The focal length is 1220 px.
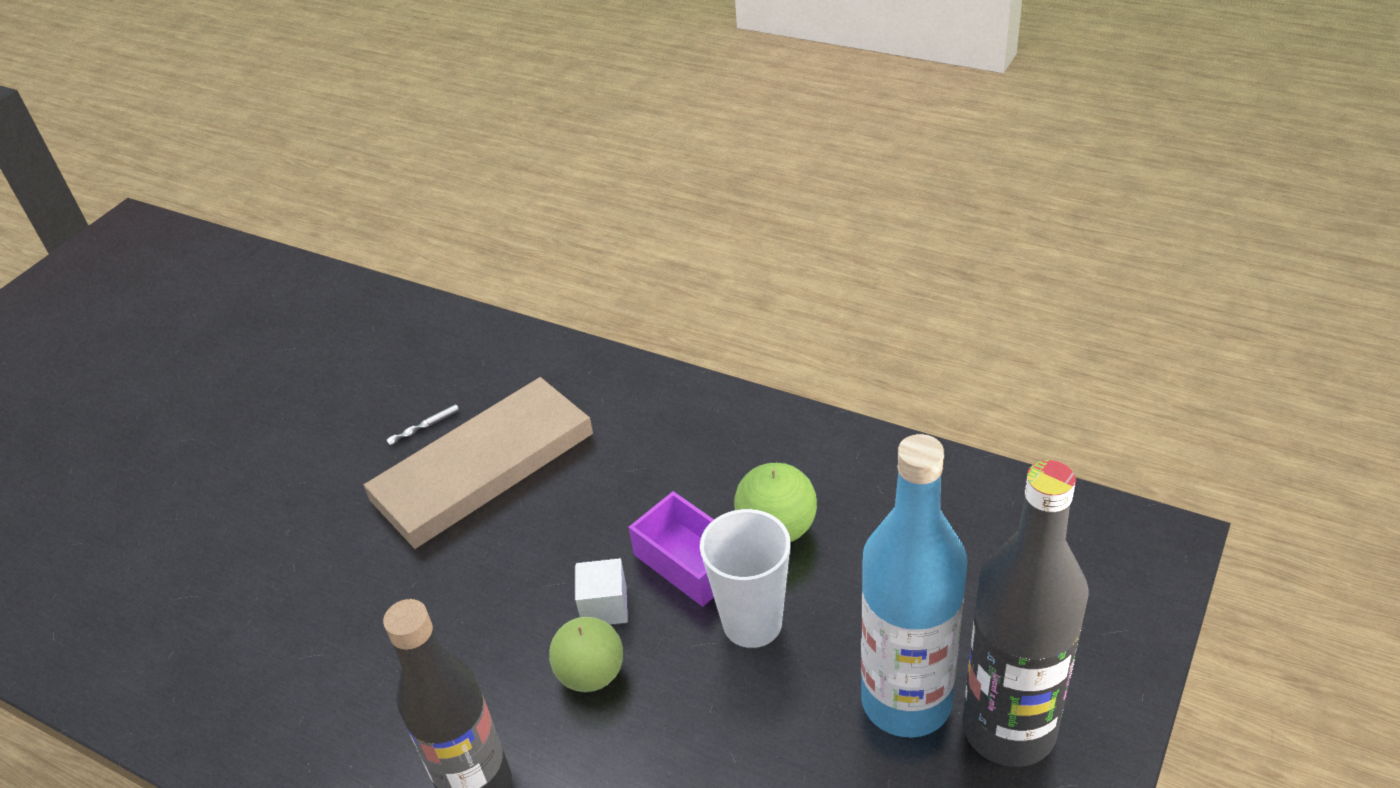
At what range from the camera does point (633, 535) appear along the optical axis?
3.722ft

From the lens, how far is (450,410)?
1.32 metres

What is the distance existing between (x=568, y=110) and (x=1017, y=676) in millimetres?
2603

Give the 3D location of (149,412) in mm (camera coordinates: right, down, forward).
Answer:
(-618, 21, 1367)

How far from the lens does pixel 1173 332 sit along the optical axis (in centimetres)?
241.4

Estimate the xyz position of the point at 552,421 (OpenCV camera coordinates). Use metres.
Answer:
(-0.153, 0.029, 1.265)

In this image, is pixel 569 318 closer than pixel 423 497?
No

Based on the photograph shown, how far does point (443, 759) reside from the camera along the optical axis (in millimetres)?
914

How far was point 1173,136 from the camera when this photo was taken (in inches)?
114.42

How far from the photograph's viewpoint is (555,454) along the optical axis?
1258 millimetres

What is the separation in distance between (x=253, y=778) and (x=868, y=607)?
537mm

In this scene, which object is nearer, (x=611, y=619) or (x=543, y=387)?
(x=611, y=619)

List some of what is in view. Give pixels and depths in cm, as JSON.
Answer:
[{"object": "box", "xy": [477, 461], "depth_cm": 123.2}, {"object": "bottle", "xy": [443, 706], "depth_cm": 87.9}]

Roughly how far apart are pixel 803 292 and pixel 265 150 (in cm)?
156.2

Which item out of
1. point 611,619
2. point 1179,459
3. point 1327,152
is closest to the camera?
point 611,619

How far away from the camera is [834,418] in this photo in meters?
1.27

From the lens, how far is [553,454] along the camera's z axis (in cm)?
125.6

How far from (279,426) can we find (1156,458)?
153.6 cm
